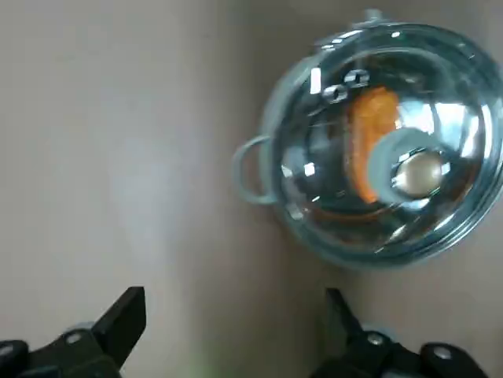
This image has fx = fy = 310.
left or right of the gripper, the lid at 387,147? right
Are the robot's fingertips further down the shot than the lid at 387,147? yes
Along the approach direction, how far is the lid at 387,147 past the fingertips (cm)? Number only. 11.5
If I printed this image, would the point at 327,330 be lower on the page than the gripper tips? yes
